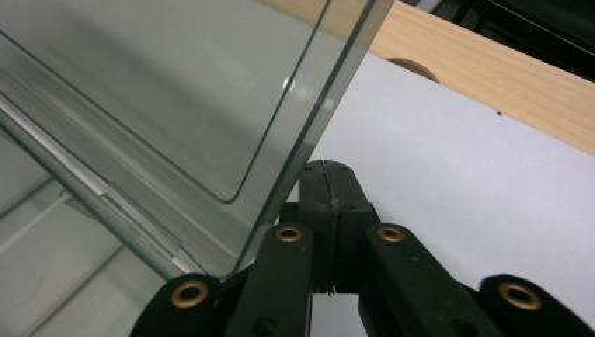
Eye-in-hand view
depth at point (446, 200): 13.7 cm
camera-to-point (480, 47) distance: 22.6 cm
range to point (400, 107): 16.1 cm
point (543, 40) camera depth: 62.5 cm
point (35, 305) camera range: 10.9 cm
